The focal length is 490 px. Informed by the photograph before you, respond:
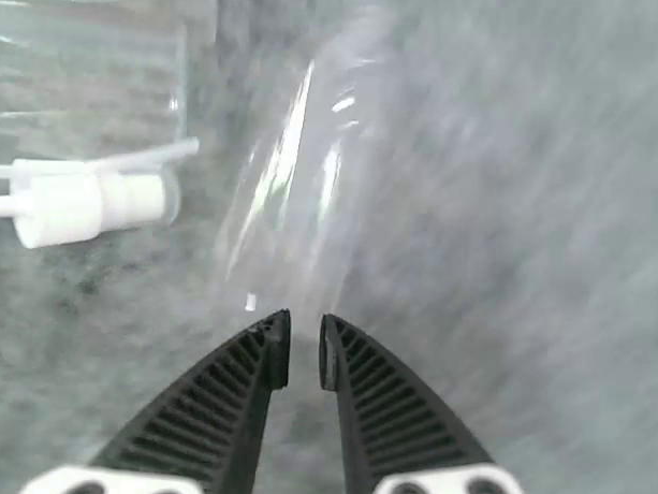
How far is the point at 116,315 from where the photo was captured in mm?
151

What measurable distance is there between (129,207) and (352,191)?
7.6 cm

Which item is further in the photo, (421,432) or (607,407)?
(607,407)

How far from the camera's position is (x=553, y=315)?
187 mm

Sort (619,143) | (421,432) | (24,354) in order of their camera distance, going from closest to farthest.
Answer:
(421,432) → (24,354) → (619,143)

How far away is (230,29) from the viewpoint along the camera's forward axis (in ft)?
0.57

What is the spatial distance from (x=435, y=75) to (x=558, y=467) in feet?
0.50

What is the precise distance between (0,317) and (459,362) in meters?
0.15

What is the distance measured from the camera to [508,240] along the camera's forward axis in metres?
0.19

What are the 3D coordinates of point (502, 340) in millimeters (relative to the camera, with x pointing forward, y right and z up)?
(180, 64, -34)

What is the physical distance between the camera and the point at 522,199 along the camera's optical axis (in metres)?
0.19

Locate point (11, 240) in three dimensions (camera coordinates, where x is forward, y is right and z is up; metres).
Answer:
(0.146, -0.096, 0.002)

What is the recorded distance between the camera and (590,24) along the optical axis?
0.21 meters

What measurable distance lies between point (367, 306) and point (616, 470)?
11.4cm

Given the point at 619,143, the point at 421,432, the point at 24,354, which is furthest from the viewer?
the point at 619,143

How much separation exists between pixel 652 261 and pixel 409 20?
0.14m

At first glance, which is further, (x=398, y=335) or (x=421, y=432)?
(x=398, y=335)

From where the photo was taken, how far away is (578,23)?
0.21 meters

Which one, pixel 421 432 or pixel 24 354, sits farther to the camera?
pixel 24 354

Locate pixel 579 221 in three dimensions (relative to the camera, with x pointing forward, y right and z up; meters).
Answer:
(0.196, 0.099, 0.010)

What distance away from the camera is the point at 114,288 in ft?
0.50

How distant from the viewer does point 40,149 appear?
0.497 feet

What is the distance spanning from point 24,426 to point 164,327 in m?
0.05
